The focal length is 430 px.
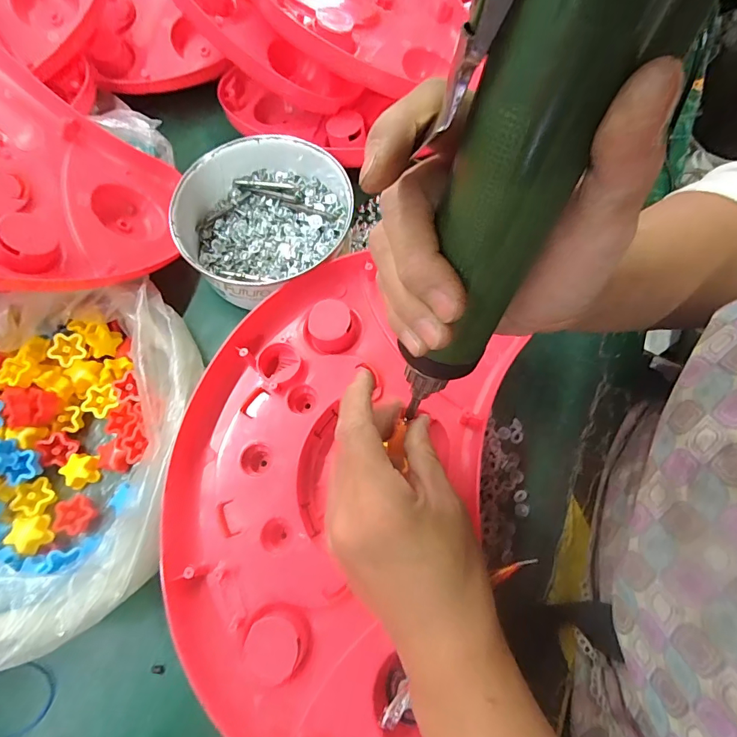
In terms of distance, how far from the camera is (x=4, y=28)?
365mm

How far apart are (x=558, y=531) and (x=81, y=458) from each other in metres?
0.346

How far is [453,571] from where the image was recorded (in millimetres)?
193

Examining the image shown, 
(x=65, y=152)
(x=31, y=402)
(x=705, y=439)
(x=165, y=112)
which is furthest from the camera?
(x=165, y=112)

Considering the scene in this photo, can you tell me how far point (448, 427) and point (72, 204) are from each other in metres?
0.333

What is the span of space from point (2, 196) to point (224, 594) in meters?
0.304

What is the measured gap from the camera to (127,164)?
370mm

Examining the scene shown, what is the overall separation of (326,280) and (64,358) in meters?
0.207

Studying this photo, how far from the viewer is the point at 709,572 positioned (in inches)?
6.54

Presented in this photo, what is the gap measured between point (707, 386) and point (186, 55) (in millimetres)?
531

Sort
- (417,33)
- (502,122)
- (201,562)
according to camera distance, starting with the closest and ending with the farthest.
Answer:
(502,122) → (201,562) → (417,33)

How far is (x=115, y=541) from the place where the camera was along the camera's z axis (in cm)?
26.8

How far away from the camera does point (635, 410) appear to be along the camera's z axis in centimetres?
31.4

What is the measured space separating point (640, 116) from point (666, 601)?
0.609ft

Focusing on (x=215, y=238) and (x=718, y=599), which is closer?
(x=718, y=599)

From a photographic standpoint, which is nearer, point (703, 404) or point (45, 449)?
point (703, 404)

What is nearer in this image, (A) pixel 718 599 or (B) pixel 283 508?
(A) pixel 718 599

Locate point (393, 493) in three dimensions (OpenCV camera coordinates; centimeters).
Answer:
(1.1, 5.6, 19.2)

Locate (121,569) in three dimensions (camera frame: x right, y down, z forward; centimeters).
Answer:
(-15.2, 12.4, 26.2)

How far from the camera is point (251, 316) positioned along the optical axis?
31.5 centimetres

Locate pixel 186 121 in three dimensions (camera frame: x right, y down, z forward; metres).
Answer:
(-0.187, -0.254, 0.439)

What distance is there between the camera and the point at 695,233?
24.7 cm

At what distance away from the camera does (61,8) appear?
0.383 metres
